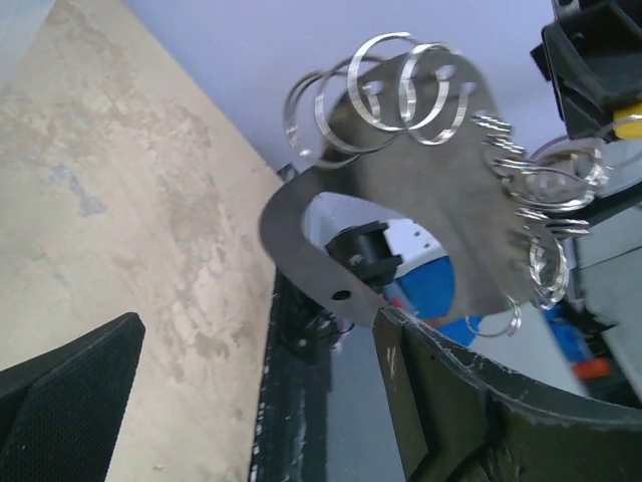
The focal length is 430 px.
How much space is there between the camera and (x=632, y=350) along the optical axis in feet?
9.11

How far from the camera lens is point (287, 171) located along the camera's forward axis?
2.662 feet

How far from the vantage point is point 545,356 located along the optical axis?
2.85m

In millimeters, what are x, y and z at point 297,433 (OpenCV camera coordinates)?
(-26, 211, 469)

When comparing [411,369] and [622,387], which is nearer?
[411,369]

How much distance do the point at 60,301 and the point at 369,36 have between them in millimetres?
578

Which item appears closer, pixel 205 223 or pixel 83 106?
pixel 83 106

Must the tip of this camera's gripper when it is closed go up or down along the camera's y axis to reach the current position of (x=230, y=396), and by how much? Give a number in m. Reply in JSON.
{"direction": "down", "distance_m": 0.126}

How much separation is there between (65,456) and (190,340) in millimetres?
331

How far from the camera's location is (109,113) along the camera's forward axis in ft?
1.49

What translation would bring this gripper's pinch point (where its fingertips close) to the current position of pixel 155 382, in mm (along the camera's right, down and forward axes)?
(-119, 93, 202)

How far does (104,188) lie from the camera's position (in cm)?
39.9

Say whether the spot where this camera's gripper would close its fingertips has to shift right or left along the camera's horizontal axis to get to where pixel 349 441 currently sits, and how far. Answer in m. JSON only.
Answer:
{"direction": "right", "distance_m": 0.055}

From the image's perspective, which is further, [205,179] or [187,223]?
[205,179]

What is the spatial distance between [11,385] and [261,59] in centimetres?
69.4

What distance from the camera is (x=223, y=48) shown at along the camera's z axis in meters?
0.68

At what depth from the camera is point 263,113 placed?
2.455 feet

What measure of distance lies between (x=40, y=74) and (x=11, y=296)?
23.6 cm

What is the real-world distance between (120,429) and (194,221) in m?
0.25

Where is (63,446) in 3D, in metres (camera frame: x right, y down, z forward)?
(-0.053, 0.042, 0.084)

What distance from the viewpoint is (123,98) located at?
1.598 feet

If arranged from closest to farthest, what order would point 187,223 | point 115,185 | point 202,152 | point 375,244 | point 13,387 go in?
point 13,387 < point 115,185 < point 187,223 < point 375,244 < point 202,152

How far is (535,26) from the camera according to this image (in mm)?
668

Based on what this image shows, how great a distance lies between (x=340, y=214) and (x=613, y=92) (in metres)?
0.73

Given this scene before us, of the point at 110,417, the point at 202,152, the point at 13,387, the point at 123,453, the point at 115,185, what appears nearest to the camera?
the point at 13,387

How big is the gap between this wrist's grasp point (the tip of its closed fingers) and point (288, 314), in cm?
42.3

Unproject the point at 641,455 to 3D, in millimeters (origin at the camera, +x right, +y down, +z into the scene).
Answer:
(33, 22, 47)
